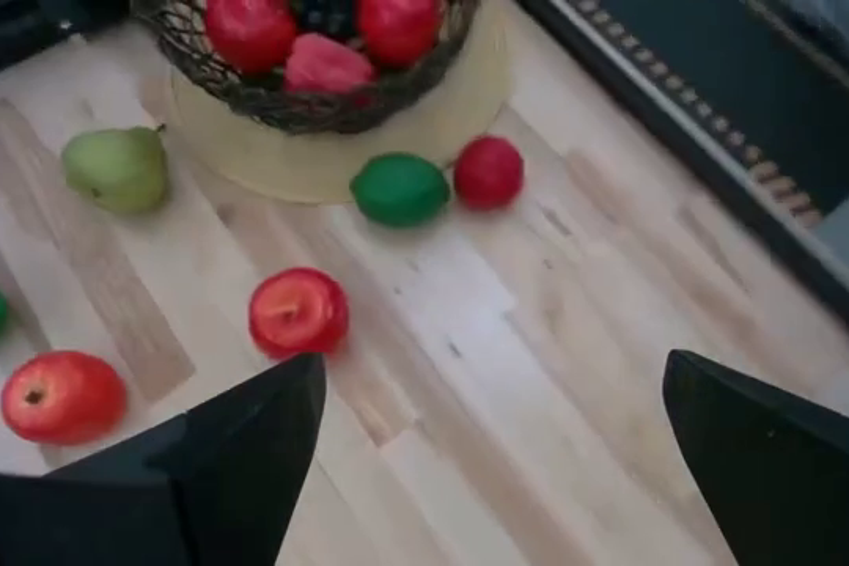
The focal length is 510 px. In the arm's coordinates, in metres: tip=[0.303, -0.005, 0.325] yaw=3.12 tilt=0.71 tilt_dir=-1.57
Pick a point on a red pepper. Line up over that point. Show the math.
Red pepper: pixel (329, 68)
Spot straight below the gripper: (466, 447)
Offset right in the image: about -0.123 m
Offset up in the image: about 0.318 m
Image right, in the arm's axes = (cos(yaw), sin(yaw)) = (cos(3.12), sin(3.12)) = (-1.000, 0.022)
Image up, in the arm's axes = (-sin(yaw), cos(yaw)) = (-0.022, -1.000)
Move = offset right * image right + offset up * image up = -0.123 * (-1.000, 0.022) + 0.318 * (-0.022, -1.000) = (0.116, -0.321) m
Target = tip + move = (0.303, -0.005) + (0.116, -0.321) = (0.419, -0.326) m
Length of the move = sqrt(0.116^2 + (-0.321)^2) = 0.341 m
Already lined up (within 0.02 m)? 0.341 >= 0.02, so no
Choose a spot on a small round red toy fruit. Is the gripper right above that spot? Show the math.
Small round red toy fruit: pixel (63, 390)
Spot straight below the gripper: (466, 447)
Offset right in the image: about -0.297 m
Offset up in the image: about 0.033 m
Image right, in the arm's axes = (cos(yaw), sin(yaw)) = (cos(3.12), sin(3.12)) = (-1.000, 0.022)
Image up, in the arm's axes = (-sin(yaw), cos(yaw)) = (-0.022, -1.000)
Move = offset right * image right + offset up * image up = -0.297 * (-1.000, 0.022) + 0.033 * (-0.022, -1.000) = (0.296, -0.040) m
Target = tip + move = (0.303, -0.005) + (0.296, -0.040) = (0.599, -0.045) m
Length of the move = sqrt(0.296^2 + (-0.040)^2) = 0.299 m
Lined up (within 0.02 m)? 0.299 >= 0.02, so no
